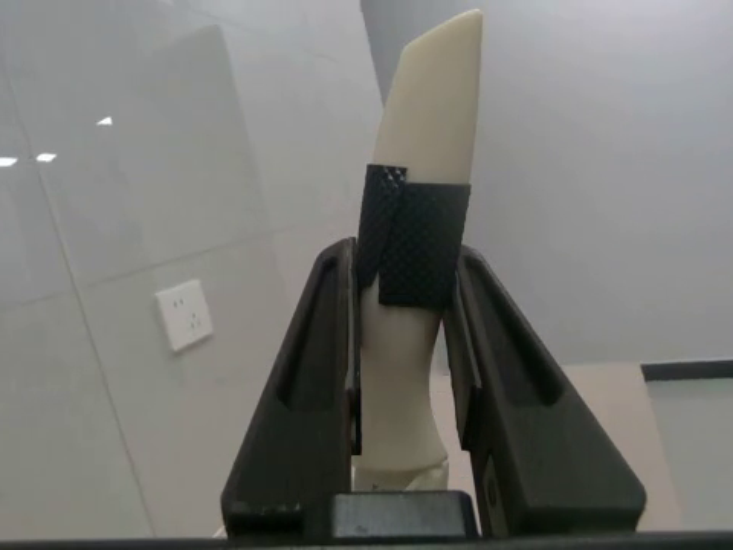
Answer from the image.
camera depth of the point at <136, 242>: 61 cm
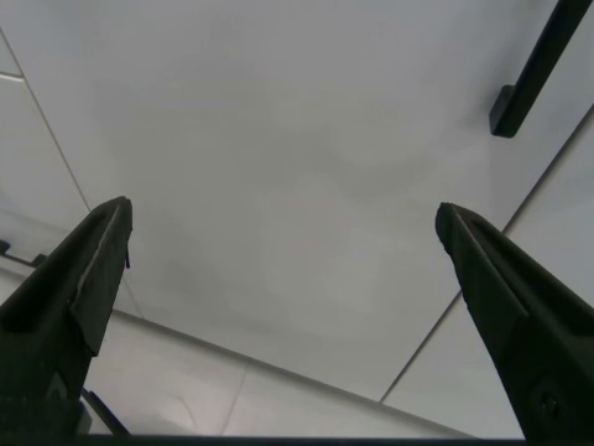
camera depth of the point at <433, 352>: 41 cm
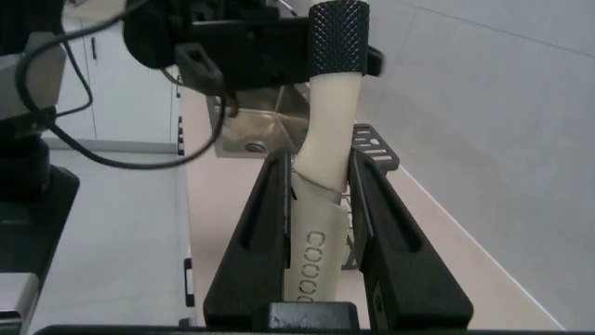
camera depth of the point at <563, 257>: 50 cm
